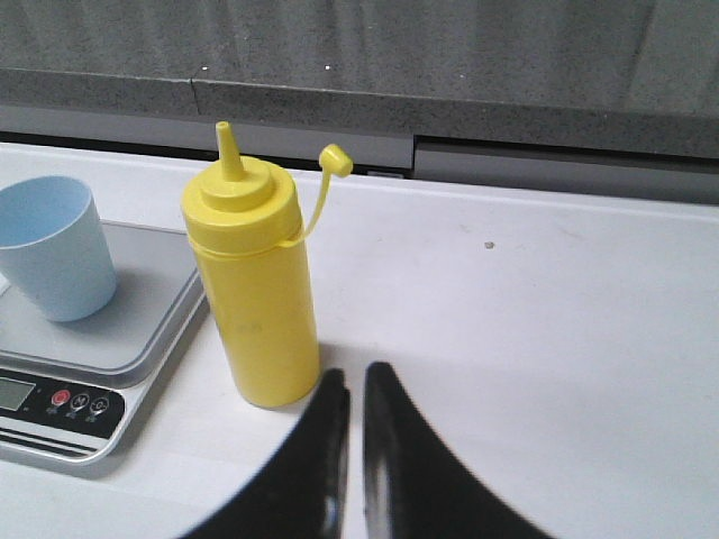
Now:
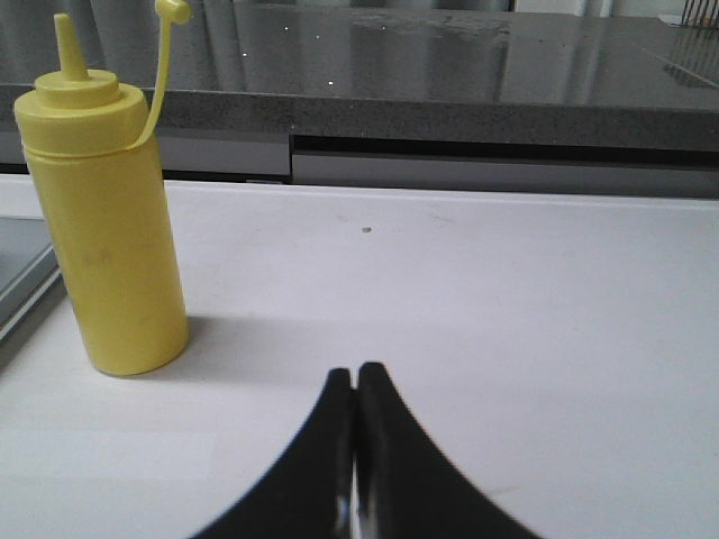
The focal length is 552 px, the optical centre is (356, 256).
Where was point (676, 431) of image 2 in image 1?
out of view
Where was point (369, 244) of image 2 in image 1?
[492, 264]
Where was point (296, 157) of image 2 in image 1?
[419, 152]
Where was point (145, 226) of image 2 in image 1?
[291, 301]
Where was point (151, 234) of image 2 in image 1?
[295, 306]
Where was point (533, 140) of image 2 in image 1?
[686, 153]
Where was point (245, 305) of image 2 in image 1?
[369, 334]
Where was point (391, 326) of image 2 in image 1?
[511, 373]
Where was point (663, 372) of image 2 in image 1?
out of view
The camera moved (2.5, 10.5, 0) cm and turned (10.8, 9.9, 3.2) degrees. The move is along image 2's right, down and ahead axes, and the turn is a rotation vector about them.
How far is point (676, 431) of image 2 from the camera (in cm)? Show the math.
Same point in image 1: out of view, so can't triangulate
Depth by eye: about 31.4 cm
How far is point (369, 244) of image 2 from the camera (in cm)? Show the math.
Same point in image 1: (492, 264)
Lens distortion: small
With the camera's turn undone = (492, 264) rotated by (-10.8, -9.9, -3.2) degrees = (399, 363)
Shift in y = 363 - 244 = 119 px
Pixels from centre = 363 - 256 = 107 px
Depth = (focal length * move down - pixels from centre * move ahead) / shift = (552 * 10.5 - 107 * 0) / 119 = (5796 - 0) / 119 = 5796 / 119 = 48.7 cm
